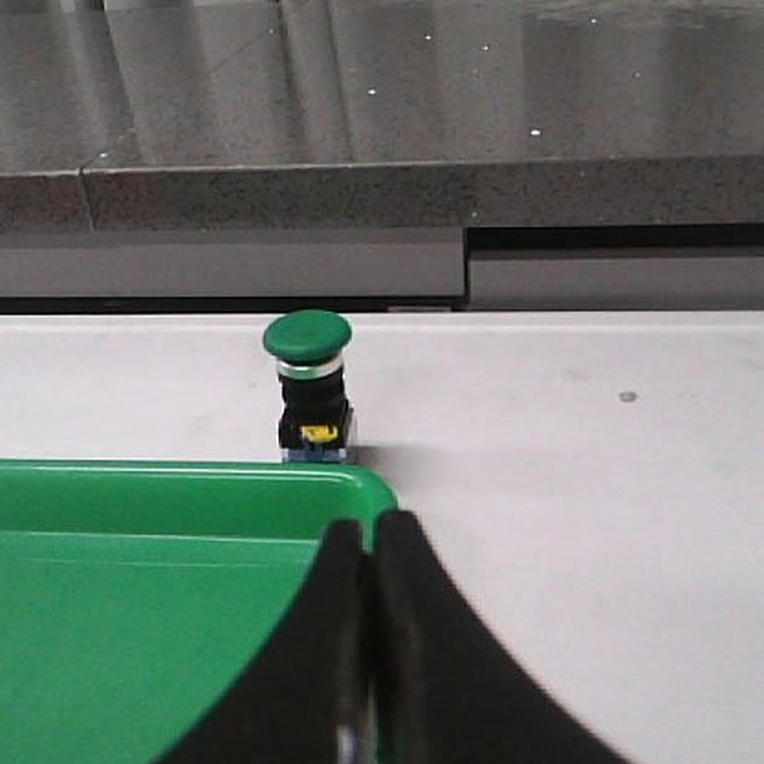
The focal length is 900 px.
(1) Is the green button at (305,336) on the gripper's right or left side?
Solution: Left
(2) How far ahead, along the approach direction, is the green button at (305,336) from the gripper fingers?
Solution: Around 262 millimetres
